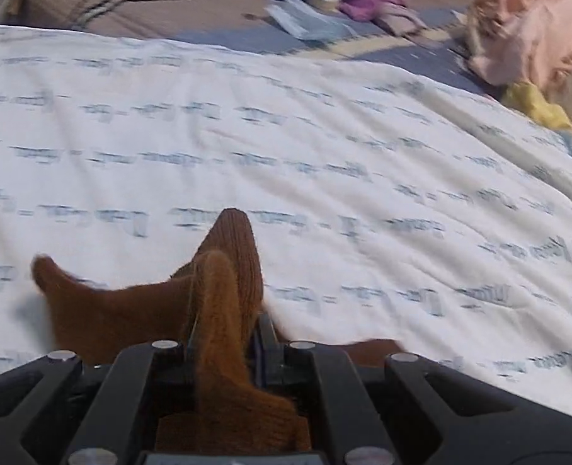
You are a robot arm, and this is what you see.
Estimate depth: point column 441, row 247. [mm] Leave out the unit. -> 388
Measure the straight-line distance from point column 196, row 121 to point column 4, row 12. [mm] Leave out the unit. -> 758
Point column 205, row 51 and point column 196, row 121: which is further from the camera? -> point column 205, row 51
How far is point column 331, row 220 from where the picture was taken? [mm] Leave out the unit. -> 386
